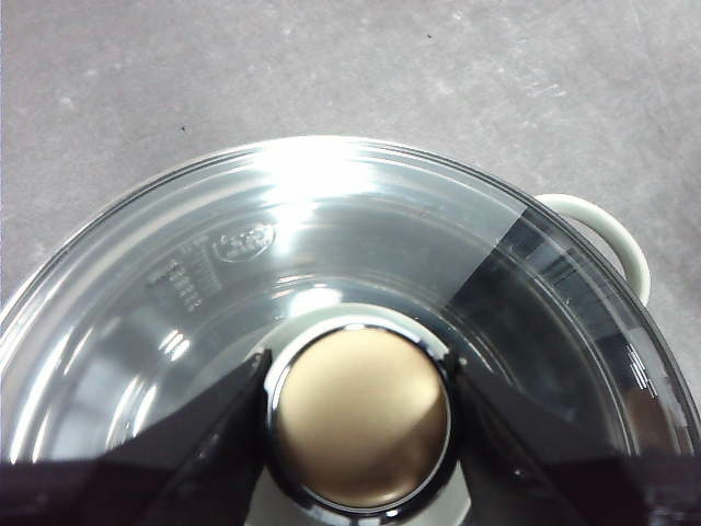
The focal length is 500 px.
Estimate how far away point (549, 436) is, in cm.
8.5
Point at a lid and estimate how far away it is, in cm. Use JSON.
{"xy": [256, 236], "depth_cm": 20.3}
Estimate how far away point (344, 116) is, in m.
0.384
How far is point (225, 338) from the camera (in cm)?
20.8
